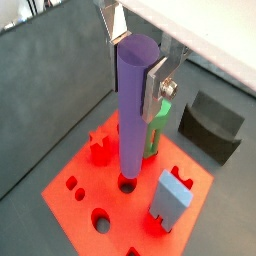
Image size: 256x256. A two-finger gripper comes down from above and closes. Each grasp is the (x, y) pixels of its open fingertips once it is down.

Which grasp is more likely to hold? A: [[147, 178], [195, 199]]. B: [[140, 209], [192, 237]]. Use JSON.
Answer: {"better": "A", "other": "slips"}

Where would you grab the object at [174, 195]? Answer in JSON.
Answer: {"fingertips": [[147, 171], [196, 230]]}

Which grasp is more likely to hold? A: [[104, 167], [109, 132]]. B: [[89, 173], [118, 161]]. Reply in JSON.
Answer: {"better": "A", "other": "slips"}

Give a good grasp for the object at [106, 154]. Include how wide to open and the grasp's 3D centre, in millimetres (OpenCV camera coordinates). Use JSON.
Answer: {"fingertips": [[86, 153], [114, 143]], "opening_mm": 56, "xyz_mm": [-47, 28, 304]}

